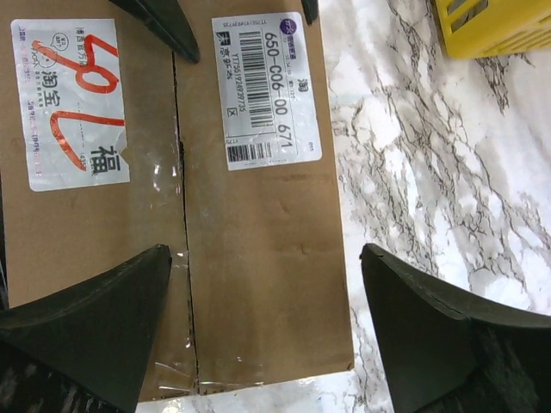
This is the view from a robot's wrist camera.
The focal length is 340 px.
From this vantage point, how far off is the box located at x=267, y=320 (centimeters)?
15.2
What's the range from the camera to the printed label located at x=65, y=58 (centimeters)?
14.5
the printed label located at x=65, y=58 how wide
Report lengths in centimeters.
4.1
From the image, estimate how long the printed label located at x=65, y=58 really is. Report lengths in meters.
0.073
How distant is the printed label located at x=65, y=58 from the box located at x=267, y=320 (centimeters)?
14.5
